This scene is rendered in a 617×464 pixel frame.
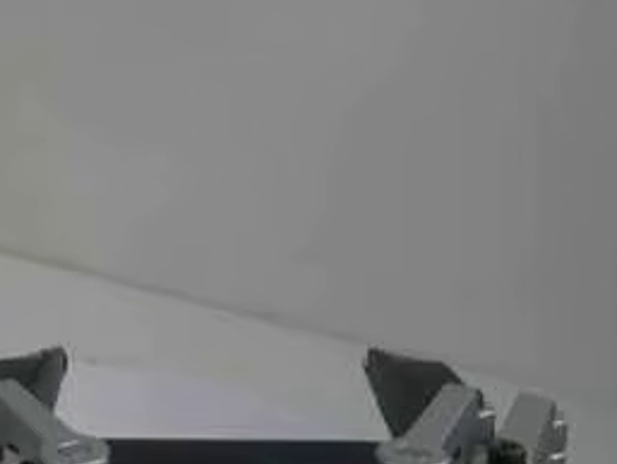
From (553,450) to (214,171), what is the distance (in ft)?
1.25

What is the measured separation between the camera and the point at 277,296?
1.813 ft

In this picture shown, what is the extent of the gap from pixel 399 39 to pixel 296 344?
20.5cm

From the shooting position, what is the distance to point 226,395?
1.237 ft

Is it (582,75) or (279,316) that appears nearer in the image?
(582,75)

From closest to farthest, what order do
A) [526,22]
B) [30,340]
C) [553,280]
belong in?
[30,340], [526,22], [553,280]

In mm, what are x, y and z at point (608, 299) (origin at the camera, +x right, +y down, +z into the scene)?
(185, 41, 533)

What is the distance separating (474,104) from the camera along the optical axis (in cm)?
50.6

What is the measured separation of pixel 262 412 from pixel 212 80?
235 millimetres

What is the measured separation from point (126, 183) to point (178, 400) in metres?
0.21

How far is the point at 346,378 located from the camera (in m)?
0.49

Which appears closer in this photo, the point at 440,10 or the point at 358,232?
the point at 440,10

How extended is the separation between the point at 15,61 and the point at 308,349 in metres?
0.28

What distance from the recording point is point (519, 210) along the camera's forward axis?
1.713 ft

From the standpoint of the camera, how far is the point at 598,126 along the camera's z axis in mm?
504

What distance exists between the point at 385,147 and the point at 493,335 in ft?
0.47

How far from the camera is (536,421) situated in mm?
180

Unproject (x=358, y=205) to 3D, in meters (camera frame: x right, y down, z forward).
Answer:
(0.031, -0.018, 0.530)

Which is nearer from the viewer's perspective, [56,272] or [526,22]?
[526,22]

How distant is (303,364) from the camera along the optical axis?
1.630 ft

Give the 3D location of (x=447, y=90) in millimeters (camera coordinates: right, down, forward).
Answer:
(84, -89, 505)

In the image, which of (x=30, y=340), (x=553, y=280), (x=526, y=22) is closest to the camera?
(x=30, y=340)

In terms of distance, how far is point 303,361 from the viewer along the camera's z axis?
19.70 inches
